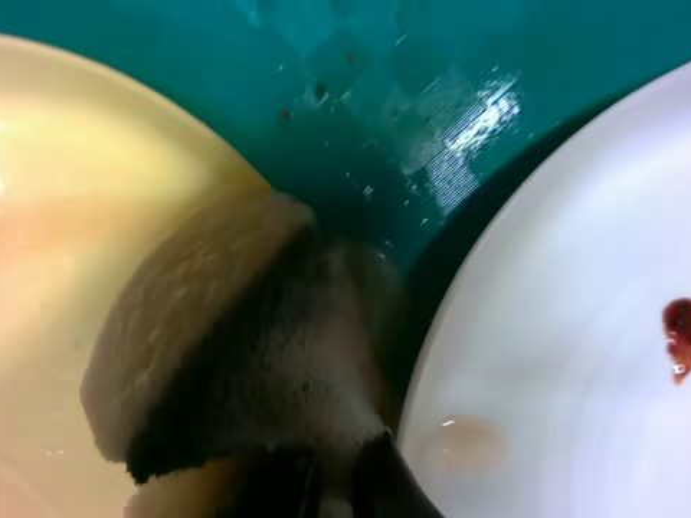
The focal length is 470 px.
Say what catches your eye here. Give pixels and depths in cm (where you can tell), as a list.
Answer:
- sponge [226, 361]
- smeared white plate [599, 289]: 11.3 cm

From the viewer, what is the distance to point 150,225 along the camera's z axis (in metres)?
0.11

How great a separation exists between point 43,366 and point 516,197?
12.3 cm

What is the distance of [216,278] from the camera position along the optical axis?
10.2 centimetres

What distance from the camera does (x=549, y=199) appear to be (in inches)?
4.24

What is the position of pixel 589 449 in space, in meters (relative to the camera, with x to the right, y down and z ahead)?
(0.060, 0.047, 0.115)

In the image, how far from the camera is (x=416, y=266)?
0.11m

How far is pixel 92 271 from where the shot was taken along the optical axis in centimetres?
11.3

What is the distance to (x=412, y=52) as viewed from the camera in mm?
105

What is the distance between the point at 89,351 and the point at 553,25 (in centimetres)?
13.4

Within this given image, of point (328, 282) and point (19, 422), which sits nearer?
point (328, 282)

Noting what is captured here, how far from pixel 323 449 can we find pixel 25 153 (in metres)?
0.10

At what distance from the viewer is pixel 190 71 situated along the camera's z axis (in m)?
0.11

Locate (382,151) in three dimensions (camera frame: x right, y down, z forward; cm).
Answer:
(0.8, -2.5, 10.8)

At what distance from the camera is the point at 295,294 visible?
3.78 inches

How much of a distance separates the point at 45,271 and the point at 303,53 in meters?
0.08
